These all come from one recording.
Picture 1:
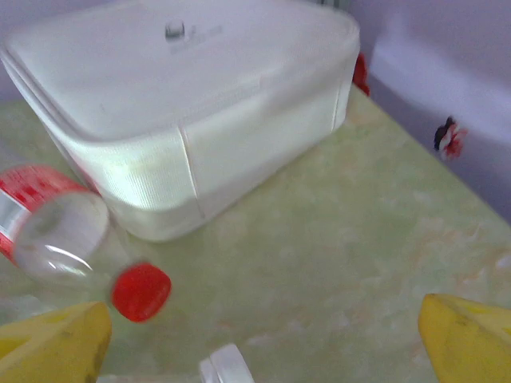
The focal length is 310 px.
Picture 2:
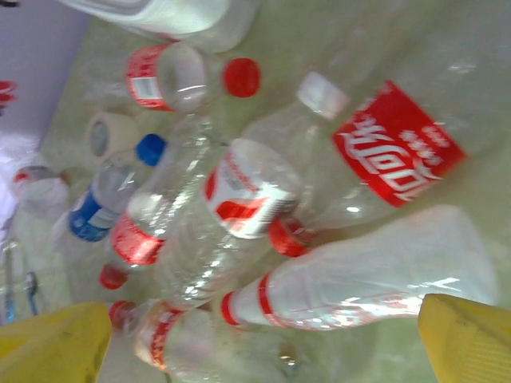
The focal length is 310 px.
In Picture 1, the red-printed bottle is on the left.
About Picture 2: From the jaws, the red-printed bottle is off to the right as seen in the photo.
